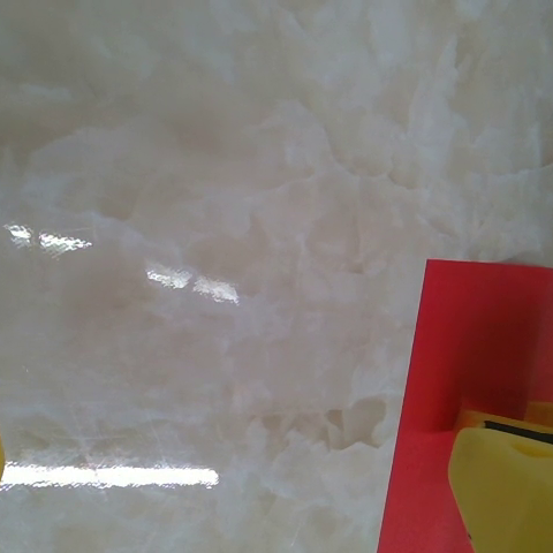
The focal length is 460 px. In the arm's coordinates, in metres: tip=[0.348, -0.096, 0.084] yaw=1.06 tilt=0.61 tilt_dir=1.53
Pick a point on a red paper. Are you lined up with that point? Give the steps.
Red paper: pixel (501, 328)
Going straight down, the gripper lands at: (114, 346)
Gap right in the picture ≈ 0.230 m
Gap up in the picture ≈ -0.027 m (as if seen from straight overhead; perspective puts the point's pixel above the landing spot)
Picture right, in the arm's axes = (cos(yaw), sin(yaw)) = (cos(1.06), sin(1.06)) = (0.489, 0.872)
Picture up, in the arm's axes = (-sin(yaw), cos(yaw)) = (-0.872, 0.489)
Move = gap right × picture right + gap up × picture up = 0.230 × (0.489, 0.872) + (-0.027) × (-0.872, 0.489) = (0.136, 0.187) m
Goal = tip + move = (0.348, -0.096) + (0.136, 0.187) = (0.484, 0.091) m
Distance to move = √(0.136² + 0.187²) = 0.231 m
Lined up (within 0.02 m)? 0.231 ≥ 0.02, so no
